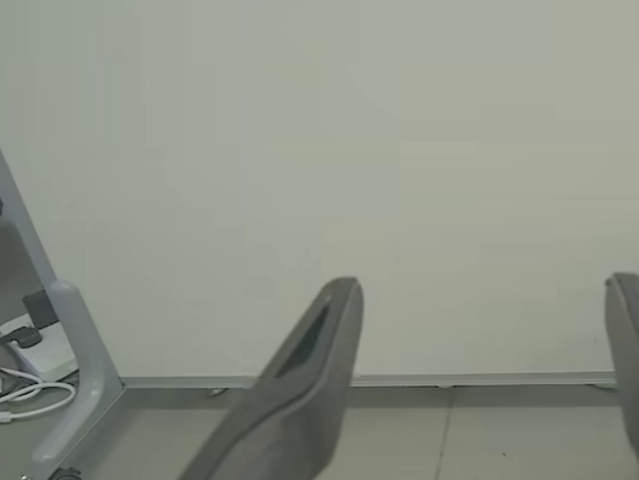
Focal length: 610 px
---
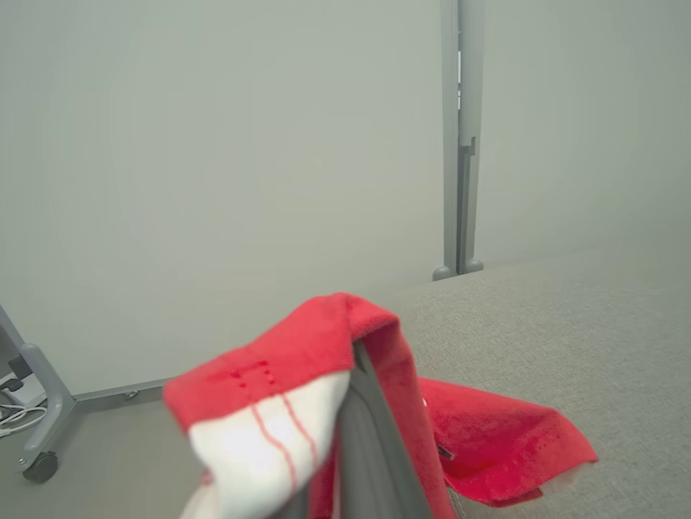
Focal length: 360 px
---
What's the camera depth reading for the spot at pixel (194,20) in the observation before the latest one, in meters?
0.677 meters
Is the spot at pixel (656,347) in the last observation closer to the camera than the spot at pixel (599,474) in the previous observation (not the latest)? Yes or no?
yes
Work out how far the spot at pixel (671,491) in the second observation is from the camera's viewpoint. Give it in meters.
0.207 meters
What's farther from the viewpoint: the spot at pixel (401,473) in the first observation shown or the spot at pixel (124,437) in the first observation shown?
the spot at pixel (124,437) in the first observation shown
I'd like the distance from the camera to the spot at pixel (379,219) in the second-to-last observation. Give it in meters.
0.731 meters
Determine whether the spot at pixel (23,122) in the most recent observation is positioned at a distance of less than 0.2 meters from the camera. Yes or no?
no
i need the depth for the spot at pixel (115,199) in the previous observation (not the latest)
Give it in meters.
0.817 meters
